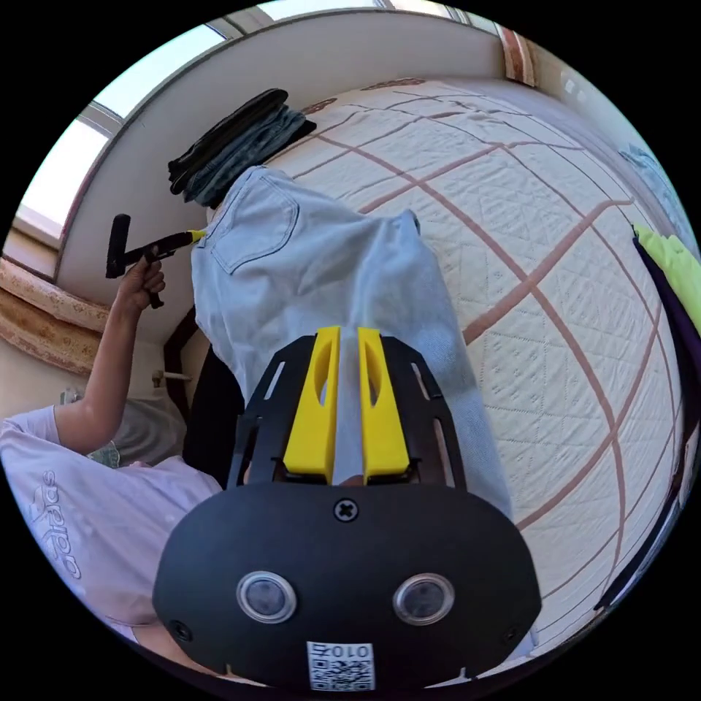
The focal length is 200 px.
Operator: Along the viewing direction, how far away is the spot at 467,328? (Unit: centimetres) Just the number.
Robot: 16.1
Operator: Along the viewing direction, how far away is the spot at 483,282? (Unit: centimetres) Just the number.
Robot: 16.2
Operator: Along the viewing direction, how far away is the spot at 520,420? (Unit: centimetres) Just the number.
Robot: 13.4
Operator: Along the viewing direction, how far away is the spot at 169,320? (Unit: centimetres) Just the number.
Robot: 108.2
Operator: Along the viewing direction, how far away is the spot at 529,354? (Unit: centimetres) Just the number.
Robot: 14.1
